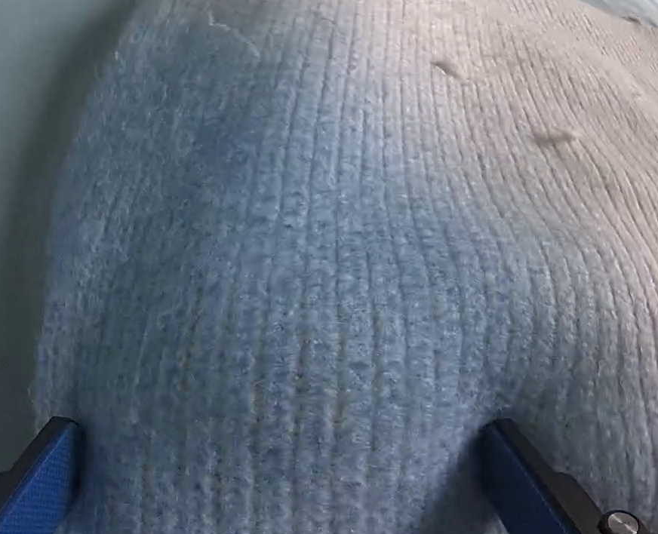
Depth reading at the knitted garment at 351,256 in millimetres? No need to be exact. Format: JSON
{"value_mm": 108}
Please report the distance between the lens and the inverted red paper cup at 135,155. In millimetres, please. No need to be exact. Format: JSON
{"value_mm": null}
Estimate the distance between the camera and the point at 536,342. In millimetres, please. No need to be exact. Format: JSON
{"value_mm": 108}
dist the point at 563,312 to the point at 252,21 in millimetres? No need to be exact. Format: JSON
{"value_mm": 133}
